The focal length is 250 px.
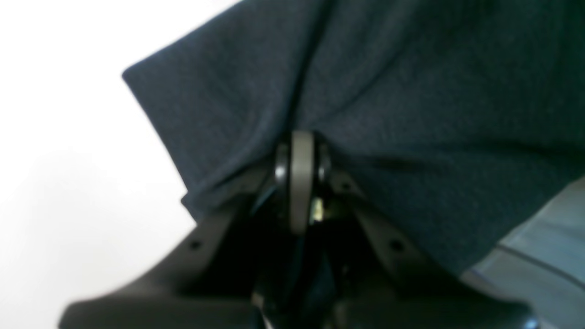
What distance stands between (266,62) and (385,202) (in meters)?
0.091

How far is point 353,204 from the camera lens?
8.1 cm

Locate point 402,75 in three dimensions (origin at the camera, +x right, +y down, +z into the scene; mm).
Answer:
(51, -44, 119)

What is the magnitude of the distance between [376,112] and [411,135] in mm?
22

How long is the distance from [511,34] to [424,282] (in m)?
0.134

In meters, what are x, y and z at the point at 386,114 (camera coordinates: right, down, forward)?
(0.043, -0.025, 0.119)

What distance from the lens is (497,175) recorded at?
12.7 cm

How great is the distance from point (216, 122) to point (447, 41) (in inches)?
4.63

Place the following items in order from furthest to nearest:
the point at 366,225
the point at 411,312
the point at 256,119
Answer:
the point at 256,119 → the point at 366,225 → the point at 411,312

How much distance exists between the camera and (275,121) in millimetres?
115

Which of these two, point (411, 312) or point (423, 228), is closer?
point (411, 312)

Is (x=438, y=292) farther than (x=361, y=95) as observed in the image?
No

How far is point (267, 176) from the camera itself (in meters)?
0.098

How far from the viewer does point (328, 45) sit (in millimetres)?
115

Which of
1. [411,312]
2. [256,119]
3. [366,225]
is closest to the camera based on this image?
[411,312]

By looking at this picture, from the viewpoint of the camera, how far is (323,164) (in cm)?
10.1

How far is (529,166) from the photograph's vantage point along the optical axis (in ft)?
0.421

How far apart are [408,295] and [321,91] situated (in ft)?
0.305

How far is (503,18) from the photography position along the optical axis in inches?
4.61

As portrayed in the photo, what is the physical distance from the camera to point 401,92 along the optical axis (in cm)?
12.0

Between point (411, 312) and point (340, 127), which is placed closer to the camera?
point (411, 312)

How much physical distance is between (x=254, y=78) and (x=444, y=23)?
0.093 m

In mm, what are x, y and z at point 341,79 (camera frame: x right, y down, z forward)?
(21, -41, 117)
